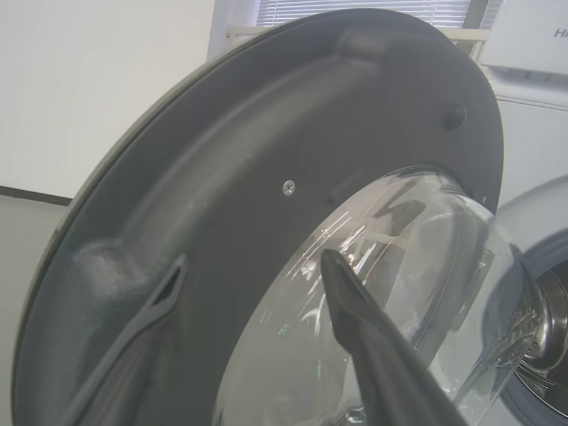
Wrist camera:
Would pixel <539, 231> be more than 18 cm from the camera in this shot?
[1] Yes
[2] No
1
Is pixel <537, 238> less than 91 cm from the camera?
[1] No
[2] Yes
2
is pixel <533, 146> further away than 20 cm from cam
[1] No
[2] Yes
2
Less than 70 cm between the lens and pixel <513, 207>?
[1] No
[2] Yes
2
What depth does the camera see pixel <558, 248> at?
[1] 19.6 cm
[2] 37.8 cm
2
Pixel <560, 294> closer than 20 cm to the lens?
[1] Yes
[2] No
2
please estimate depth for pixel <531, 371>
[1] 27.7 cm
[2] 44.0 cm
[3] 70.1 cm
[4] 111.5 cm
2
